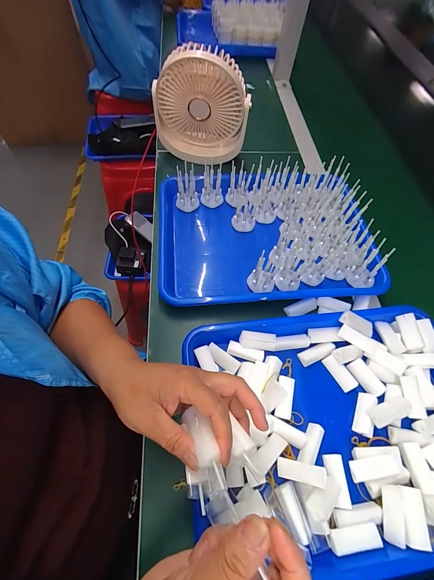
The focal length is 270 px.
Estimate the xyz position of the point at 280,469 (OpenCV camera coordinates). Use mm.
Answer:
(65, 183, 272)

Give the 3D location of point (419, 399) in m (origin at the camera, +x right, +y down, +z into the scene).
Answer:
(0.231, 0.125, 0.305)

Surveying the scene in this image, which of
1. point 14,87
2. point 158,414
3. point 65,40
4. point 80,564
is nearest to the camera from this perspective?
point 158,414

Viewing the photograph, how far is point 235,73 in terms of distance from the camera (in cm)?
39.9

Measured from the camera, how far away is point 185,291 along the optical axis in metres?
0.384

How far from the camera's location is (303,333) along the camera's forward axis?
0.358 m

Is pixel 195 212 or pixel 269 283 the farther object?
pixel 195 212

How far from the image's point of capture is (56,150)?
4.578 ft

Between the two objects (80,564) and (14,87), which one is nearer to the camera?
(80,564)

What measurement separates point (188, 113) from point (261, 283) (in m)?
0.311

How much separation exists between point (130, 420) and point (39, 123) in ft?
5.405

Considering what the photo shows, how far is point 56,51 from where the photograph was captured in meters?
1.077

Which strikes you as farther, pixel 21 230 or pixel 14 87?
pixel 14 87

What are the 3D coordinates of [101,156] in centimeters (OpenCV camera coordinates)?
(-36.8, -42.6, 85.4)

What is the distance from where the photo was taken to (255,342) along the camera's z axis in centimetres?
34.1

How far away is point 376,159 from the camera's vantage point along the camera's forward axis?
101.3 cm

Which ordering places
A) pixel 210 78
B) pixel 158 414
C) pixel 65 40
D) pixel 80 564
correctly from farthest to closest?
pixel 65 40 → pixel 210 78 → pixel 80 564 → pixel 158 414

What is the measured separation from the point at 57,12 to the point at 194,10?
24.05 inches

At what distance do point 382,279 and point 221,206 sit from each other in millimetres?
277

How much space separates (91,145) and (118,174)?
0.134 metres

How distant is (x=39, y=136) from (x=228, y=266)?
1.528 metres

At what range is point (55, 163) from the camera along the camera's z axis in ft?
4.656

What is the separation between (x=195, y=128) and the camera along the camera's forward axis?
486 millimetres
